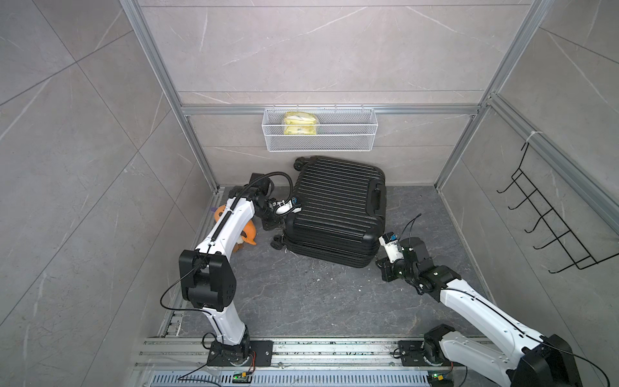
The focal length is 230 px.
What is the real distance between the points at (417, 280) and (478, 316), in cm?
15.7
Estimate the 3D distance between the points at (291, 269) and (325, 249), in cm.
17.8
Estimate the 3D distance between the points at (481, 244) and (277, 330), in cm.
88.1
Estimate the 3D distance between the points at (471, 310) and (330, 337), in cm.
46.5
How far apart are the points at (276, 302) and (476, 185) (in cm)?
95.3
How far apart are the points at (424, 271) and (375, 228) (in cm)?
21.8
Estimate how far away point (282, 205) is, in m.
0.762
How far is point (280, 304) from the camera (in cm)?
85.7
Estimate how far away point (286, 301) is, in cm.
85.9
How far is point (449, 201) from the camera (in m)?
1.210
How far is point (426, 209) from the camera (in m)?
1.139
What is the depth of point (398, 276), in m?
0.718
